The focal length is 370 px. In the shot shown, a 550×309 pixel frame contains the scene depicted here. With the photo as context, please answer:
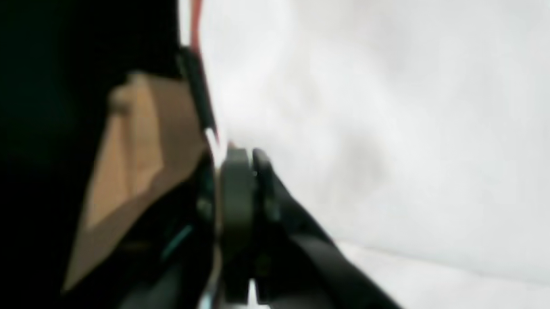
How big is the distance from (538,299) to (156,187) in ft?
0.482

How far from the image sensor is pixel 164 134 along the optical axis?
0.354 feet

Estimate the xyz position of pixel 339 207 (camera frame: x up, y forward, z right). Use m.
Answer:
(-0.019, 0.135, 0.023)

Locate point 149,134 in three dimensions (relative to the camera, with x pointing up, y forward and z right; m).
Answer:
(0.006, 0.107, -0.038)

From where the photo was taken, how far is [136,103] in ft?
0.350

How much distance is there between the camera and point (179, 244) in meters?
0.080

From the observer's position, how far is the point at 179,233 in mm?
81

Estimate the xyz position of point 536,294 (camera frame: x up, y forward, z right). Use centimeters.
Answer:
(-5.3, 14.5, 9.7)

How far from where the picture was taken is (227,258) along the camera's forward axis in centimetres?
9.6

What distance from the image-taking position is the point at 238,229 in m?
0.095

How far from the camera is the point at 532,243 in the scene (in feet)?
0.474

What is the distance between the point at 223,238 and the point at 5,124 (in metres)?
0.083

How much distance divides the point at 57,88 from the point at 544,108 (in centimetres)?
16.9

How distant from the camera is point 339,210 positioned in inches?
5.30

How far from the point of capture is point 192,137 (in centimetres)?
11.0
